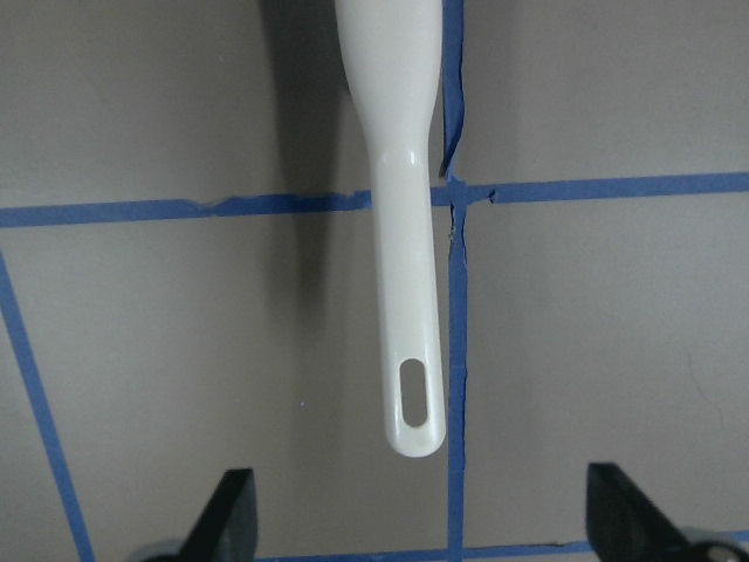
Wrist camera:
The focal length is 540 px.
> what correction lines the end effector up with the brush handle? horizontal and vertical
left 0.7 cm and up 13.9 cm
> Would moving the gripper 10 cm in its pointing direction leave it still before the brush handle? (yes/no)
no
